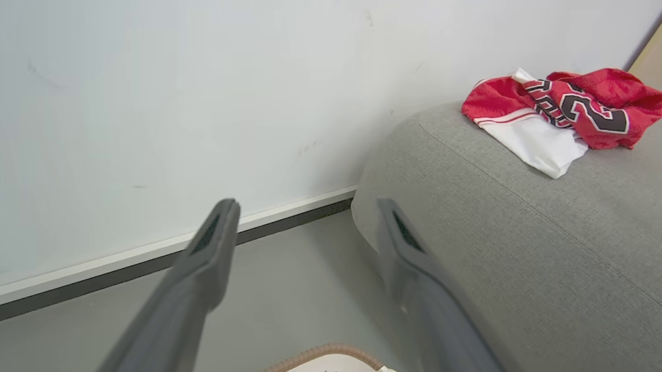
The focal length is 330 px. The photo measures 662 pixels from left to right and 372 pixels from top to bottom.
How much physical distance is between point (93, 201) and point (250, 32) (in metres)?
0.315

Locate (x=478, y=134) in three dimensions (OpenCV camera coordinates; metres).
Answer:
(0.203, -0.071, 0.477)

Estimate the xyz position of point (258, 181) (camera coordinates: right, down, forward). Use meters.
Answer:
(-0.131, -0.008, 0.592)

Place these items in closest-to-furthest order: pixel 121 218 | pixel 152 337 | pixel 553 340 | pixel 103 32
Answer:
1. pixel 152 337
2. pixel 103 32
3. pixel 553 340
4. pixel 121 218

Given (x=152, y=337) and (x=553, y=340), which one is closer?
(x=152, y=337)

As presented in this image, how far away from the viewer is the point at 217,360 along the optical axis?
0.488 m

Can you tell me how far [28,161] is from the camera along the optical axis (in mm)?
348

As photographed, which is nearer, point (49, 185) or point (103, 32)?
point (103, 32)

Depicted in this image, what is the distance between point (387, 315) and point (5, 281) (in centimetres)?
60.9

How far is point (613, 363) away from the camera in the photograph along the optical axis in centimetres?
33.9

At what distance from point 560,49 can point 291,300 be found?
96.5 cm

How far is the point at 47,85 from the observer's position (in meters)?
0.316

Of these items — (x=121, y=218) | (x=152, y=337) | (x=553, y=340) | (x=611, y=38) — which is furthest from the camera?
(x=611, y=38)

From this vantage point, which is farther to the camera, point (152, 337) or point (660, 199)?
point (660, 199)

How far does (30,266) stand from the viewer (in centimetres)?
42.7

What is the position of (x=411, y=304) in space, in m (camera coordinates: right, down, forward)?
(0.019, 0.028, 0.081)

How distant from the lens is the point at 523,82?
1.598ft

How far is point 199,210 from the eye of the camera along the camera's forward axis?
552 millimetres

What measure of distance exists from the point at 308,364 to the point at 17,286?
43.1cm

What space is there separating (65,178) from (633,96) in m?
0.739

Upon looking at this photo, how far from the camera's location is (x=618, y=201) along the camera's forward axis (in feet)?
1.304

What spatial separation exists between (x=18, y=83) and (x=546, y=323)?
0.616 metres

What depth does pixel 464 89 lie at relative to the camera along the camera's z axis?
789mm
